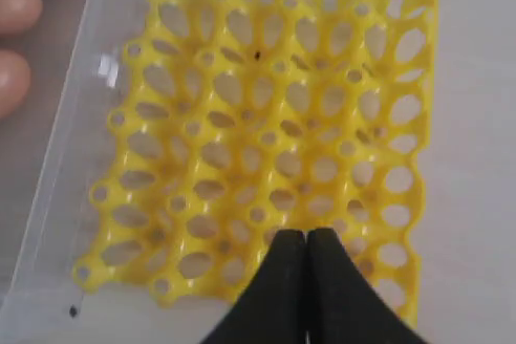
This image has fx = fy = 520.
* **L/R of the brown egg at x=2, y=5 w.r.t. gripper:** Left
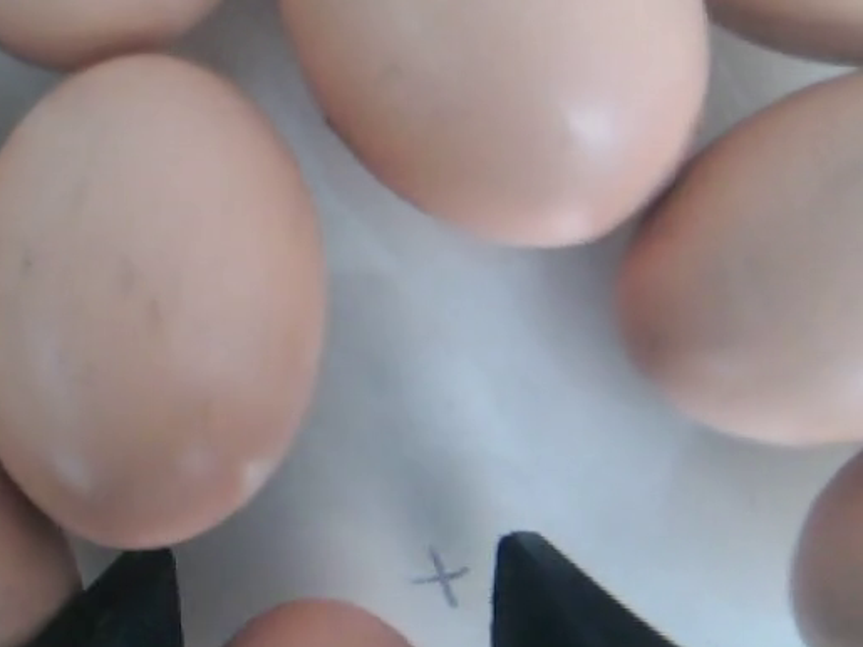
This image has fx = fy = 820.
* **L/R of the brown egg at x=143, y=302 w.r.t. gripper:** Left
